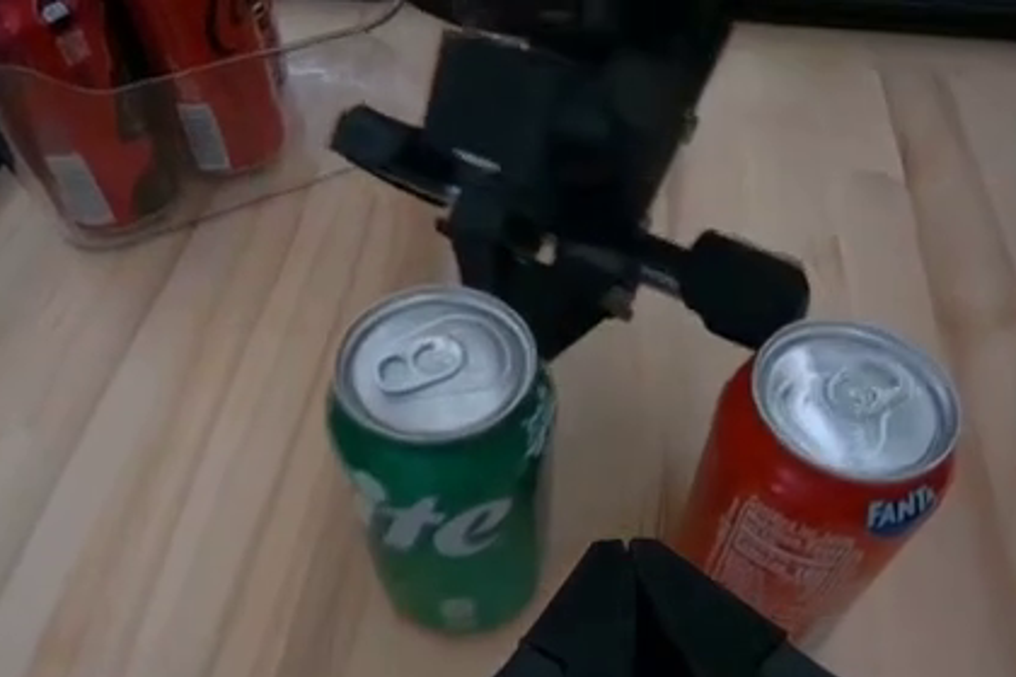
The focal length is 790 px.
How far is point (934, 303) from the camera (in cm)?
39.8
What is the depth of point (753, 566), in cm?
21.9
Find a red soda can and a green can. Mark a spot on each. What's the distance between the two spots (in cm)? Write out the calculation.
Red soda can: pixel (47, 49), depth ≈ 33.5 cm
Green can: pixel (439, 395), depth ≈ 19.9 cm
Gap in the image plane ≈ 24.6 cm
Depth gap = 33.5 − 19.9 = 13.6 cm
Straight-line distance = √(gap in the image plane² + depth gap²) = √(24.6² + 13.6²) = 28.1 cm
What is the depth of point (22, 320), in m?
0.384
